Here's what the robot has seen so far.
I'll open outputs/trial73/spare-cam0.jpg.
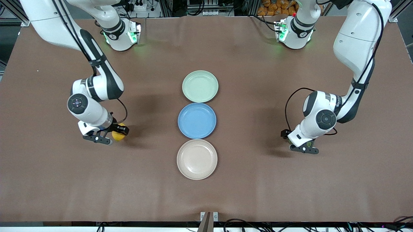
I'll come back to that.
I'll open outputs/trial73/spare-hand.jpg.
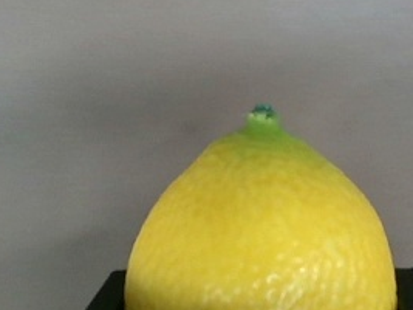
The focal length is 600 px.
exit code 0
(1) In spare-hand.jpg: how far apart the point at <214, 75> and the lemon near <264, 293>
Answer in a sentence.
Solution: In the real scene, the point at <214, 75> and the lemon near <264, 293> are separated by 8.7 cm, point to point.
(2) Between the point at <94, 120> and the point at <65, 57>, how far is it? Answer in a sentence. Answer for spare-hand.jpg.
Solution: A straight line from the point at <65, 57> to the point at <94, 120> would be 2.2 cm long.
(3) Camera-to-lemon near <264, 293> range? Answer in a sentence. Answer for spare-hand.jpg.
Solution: The depth of the lemon near <264, 293> is 12.4 cm.
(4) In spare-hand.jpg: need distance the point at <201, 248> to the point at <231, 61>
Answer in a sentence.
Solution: The segment joining the point at <201, 248> and the point at <231, 61> has a length of 7.8 cm.
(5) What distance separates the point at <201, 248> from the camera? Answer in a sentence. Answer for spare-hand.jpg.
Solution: The depth of the point at <201, 248> is 13.1 cm.
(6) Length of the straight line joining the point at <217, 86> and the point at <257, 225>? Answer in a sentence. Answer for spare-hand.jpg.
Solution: As the crow flies, the point at <217, 86> to the point at <257, 225> is 7.4 cm.
